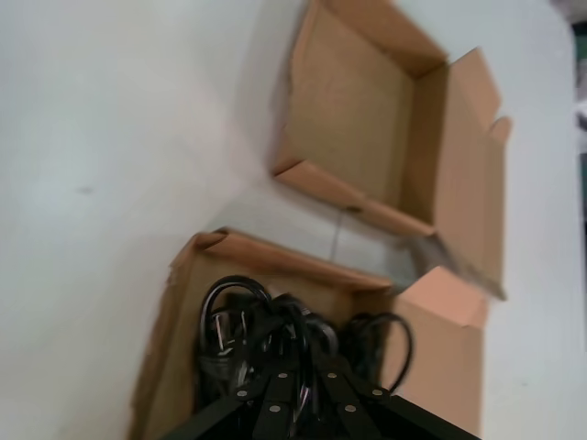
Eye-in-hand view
> Need depth of the point at (44, 117) from the camera. Don't use digits.
ten inches
> the depth at the point at (70, 193)? Don't use digits.
ten inches
> From where this photo was taken, how far away is the point at (312, 238)? Don't use digits.
fourteen inches
> Please give distance of the point at (508, 143) from the point at (509, 16). Don't use digits.
eleven inches
> What is the distance between the camera and the point at (144, 66)? Don't use digits.
twelve inches
> What's the distance from my viewpoint to the point at (428, 18)? Don't use digits.
twenty-one inches
> How far is the point at (509, 16) from me, looking through this camera? Don't use digits.
twenty-seven inches
> Find the distance between the point at (508, 143) and the camera. Don't use digits.
twenty-four inches
